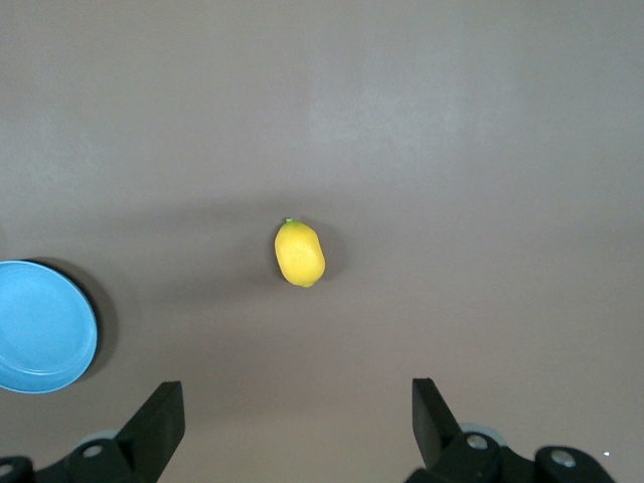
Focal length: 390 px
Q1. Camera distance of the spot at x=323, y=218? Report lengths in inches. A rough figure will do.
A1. 21

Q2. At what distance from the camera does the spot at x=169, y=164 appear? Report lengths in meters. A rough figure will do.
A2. 0.52

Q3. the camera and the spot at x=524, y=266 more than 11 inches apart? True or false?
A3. True

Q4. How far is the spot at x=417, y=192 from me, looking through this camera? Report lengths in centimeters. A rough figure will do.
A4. 53

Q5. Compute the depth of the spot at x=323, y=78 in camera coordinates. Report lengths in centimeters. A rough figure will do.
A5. 50

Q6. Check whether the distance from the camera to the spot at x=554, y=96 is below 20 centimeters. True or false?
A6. False

